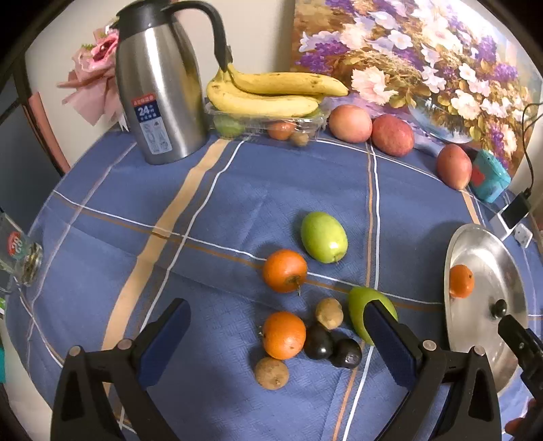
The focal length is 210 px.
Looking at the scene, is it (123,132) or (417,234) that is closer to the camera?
(417,234)

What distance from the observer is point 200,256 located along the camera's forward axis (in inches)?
7.62

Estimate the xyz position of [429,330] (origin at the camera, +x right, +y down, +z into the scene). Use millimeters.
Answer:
(156, 93, 152)

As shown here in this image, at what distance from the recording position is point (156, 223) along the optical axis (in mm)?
213

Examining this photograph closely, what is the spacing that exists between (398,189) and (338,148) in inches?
4.34

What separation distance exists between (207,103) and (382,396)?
42.3 centimetres

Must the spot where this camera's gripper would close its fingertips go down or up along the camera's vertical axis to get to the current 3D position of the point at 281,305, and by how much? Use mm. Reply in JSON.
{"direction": "down", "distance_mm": 22}

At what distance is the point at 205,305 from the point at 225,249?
0.189 feet

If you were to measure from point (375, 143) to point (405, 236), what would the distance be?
7.11 inches

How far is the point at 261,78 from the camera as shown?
24.3 cm

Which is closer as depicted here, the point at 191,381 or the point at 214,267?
the point at 191,381

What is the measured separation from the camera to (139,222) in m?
0.21

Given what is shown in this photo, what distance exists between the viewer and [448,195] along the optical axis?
0.816 feet

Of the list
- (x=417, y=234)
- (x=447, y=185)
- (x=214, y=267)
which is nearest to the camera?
(x=214, y=267)

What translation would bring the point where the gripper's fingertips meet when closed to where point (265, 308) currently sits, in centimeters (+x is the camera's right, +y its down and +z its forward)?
(-0.8, 2.5, 3.9)

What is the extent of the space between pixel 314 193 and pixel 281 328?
0.521 ft

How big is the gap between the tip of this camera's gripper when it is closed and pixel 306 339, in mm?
47

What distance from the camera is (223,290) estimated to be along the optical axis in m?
0.18

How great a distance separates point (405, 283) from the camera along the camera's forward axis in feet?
0.59

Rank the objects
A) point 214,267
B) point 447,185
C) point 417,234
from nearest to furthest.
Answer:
1. point 214,267
2. point 417,234
3. point 447,185

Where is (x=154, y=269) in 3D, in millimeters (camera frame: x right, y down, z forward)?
(-122, 32, 184)

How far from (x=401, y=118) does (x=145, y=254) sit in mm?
456

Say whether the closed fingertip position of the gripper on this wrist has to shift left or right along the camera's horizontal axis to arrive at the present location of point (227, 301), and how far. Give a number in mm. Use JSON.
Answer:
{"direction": "left", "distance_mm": 41}

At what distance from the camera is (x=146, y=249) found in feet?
0.64

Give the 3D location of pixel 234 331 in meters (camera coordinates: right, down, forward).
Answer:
(-0.034, 0.077, 0.159)

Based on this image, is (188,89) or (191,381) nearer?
(191,381)

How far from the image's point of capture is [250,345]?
0.15 m
